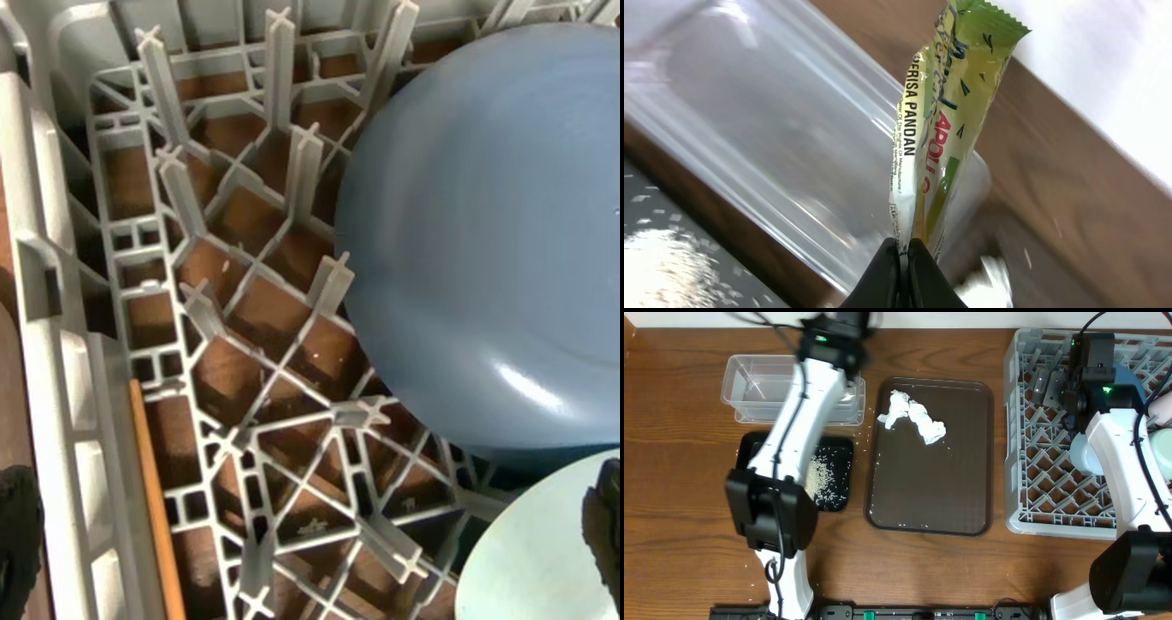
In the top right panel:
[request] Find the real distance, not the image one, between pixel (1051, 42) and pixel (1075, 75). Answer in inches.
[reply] 1.8 inches
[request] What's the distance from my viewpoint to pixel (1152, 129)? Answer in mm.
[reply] 311 millimeters
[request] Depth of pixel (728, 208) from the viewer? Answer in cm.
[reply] 26.3 centimeters
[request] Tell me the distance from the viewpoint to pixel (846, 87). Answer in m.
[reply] 0.298 meters
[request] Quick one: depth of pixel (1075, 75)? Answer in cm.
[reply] 31.3 centimeters
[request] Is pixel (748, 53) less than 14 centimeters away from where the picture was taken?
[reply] no
